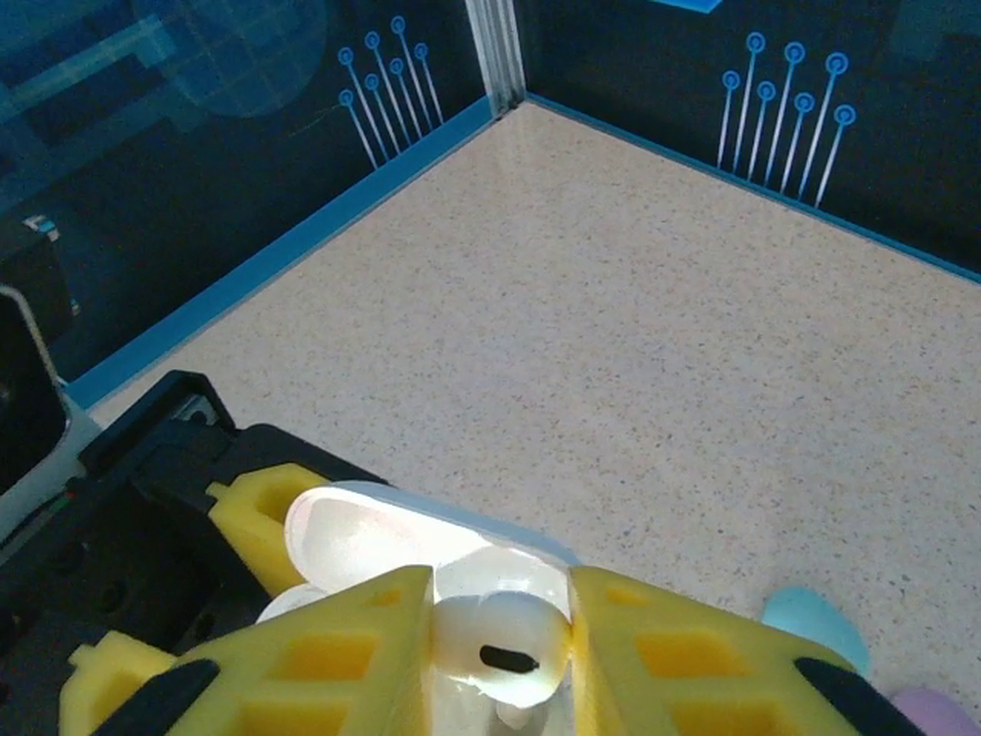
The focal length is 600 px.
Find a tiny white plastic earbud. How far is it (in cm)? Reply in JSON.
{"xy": [501, 643], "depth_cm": 8.4}
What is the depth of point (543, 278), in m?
0.58
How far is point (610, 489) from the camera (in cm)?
44.1
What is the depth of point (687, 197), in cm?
60.5
